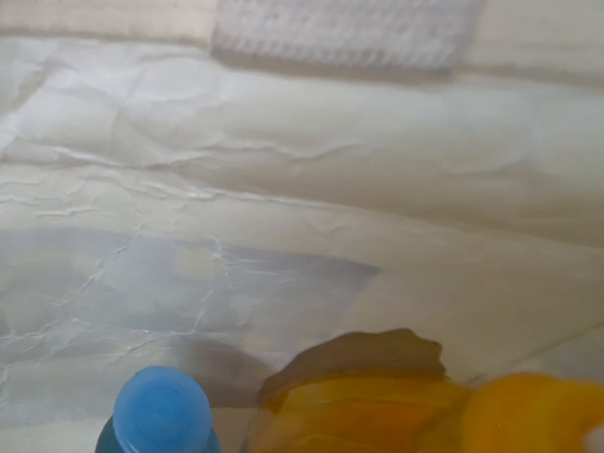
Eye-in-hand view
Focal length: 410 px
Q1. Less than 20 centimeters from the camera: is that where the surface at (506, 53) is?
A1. Yes

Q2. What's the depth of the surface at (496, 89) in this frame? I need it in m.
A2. 0.084 meters

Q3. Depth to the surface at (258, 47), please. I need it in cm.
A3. 7.3 centimeters

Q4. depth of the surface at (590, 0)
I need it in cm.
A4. 8.1 centimeters

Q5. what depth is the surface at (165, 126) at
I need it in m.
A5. 0.079 meters

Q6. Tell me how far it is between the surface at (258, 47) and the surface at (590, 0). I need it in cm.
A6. 4.8 centimeters

